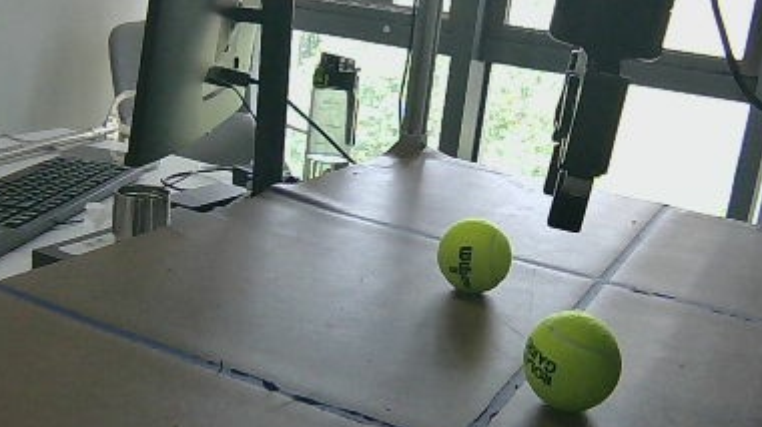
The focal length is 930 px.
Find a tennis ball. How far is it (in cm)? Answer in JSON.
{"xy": [574, 353], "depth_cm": 62.3}
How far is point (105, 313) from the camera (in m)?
0.706
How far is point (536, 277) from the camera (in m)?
0.916
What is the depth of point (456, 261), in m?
0.836
